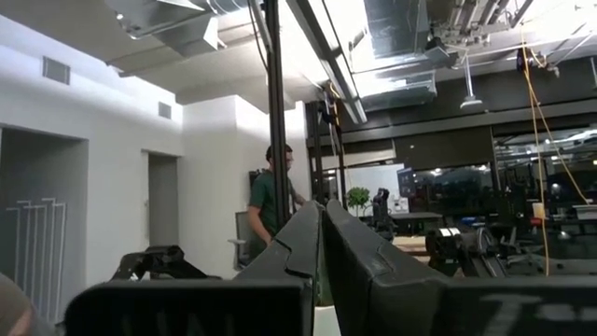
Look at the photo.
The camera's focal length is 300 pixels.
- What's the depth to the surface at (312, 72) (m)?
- 4.36 m
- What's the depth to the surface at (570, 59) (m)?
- 4.41 m
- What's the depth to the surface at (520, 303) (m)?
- 0.03 m
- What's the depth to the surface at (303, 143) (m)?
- 5.14 m
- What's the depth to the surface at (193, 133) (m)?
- 5.01 m
